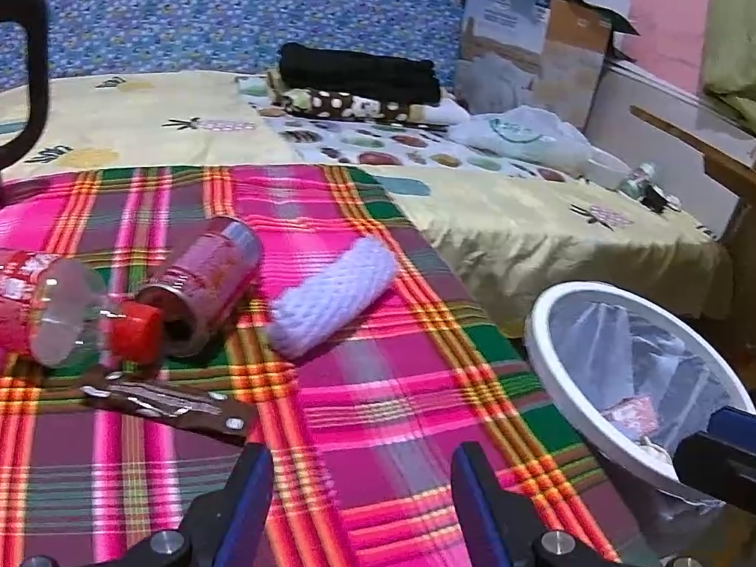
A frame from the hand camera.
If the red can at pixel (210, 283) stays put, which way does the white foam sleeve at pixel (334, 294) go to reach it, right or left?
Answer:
left
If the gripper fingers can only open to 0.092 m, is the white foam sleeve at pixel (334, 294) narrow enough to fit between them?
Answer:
yep
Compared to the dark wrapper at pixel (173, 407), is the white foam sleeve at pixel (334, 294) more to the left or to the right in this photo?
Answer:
right
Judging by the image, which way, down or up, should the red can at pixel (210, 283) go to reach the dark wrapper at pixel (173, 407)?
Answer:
down
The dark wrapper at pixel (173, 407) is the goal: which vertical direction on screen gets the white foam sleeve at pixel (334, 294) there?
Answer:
down
